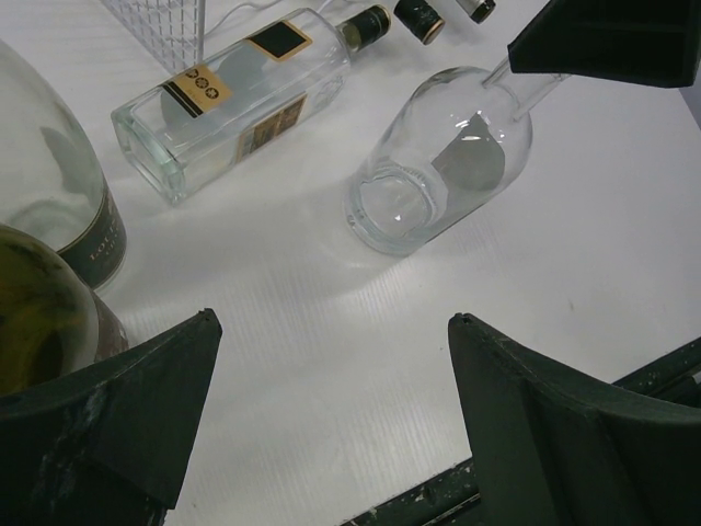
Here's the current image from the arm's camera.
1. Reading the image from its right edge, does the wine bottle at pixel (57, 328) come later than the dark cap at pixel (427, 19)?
yes
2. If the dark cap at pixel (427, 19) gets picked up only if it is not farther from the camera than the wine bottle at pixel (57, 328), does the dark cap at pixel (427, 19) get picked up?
no
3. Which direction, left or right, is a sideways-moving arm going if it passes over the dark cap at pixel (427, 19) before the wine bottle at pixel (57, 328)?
left
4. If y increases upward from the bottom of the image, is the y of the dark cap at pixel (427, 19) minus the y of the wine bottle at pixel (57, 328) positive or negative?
positive
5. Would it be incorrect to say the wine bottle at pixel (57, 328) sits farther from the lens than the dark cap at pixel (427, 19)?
yes
